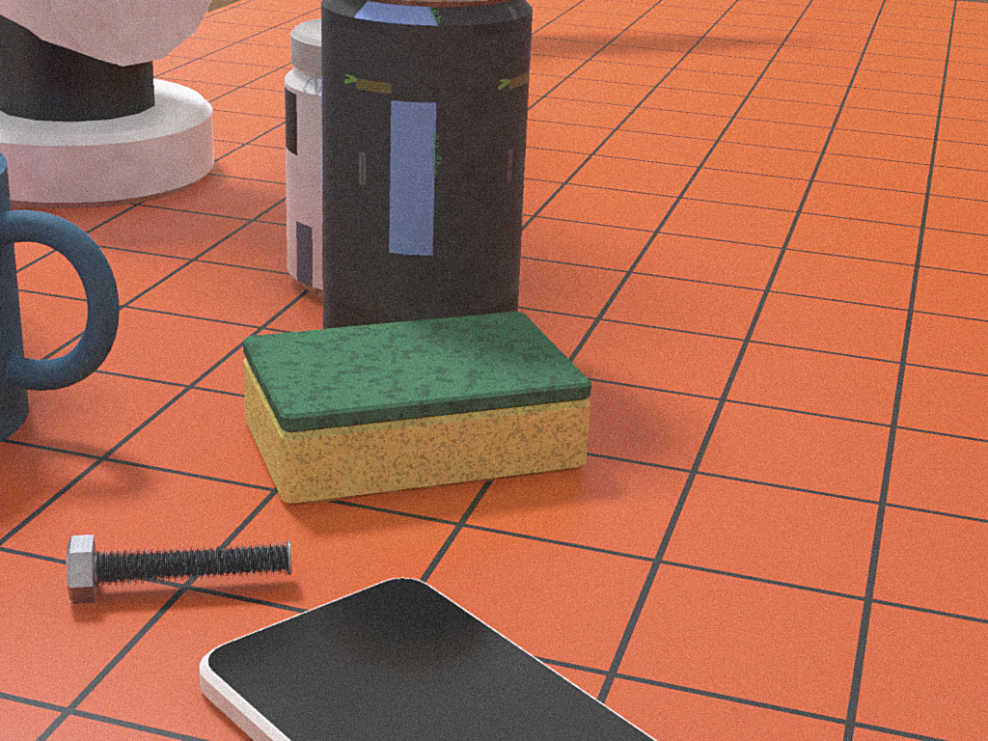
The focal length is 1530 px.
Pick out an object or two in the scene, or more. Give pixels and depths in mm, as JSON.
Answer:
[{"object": "sponge", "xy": [413, 405], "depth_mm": 458}]

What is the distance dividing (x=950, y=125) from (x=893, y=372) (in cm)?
40.6

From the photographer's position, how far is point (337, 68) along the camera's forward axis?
518 mm

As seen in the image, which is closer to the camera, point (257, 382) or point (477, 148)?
point (257, 382)

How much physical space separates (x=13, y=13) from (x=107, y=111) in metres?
0.060

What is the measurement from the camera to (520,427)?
1.555 ft

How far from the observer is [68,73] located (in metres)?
0.712

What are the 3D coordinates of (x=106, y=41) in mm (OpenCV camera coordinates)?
(-176, -149, 694)

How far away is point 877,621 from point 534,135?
1.651 ft

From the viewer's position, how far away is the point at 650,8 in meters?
1.255

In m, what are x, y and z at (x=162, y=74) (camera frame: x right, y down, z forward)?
(-0.210, -0.187, 0.969)

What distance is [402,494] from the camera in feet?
1.541

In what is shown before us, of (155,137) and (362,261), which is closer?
(362,261)

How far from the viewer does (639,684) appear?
383 millimetres

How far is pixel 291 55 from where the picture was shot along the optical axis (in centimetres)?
59.5

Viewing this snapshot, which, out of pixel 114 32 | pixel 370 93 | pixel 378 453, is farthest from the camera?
pixel 114 32

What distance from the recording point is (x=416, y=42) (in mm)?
500

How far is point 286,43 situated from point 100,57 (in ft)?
1.268
